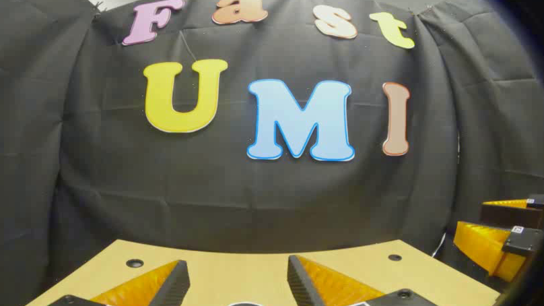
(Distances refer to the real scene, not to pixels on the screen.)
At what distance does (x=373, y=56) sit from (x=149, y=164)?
0.881 meters

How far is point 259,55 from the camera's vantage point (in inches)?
24.55

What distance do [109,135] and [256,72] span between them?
0.541 m

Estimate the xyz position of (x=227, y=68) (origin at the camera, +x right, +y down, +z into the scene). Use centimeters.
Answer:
(-12.7, -30.2, 61.7)

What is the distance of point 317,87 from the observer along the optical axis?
62.9cm

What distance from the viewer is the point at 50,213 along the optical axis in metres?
0.469

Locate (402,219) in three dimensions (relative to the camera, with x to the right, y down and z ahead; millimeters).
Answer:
(506, 264, 666)

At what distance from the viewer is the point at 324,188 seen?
637 mm

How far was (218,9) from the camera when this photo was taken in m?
0.606

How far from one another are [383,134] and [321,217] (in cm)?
36.0

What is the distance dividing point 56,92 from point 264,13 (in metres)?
0.853

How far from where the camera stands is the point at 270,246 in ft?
2.014

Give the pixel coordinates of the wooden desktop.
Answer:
[236,280]

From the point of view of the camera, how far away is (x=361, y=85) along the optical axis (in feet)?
2.149

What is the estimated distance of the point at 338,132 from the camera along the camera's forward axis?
24.78 inches
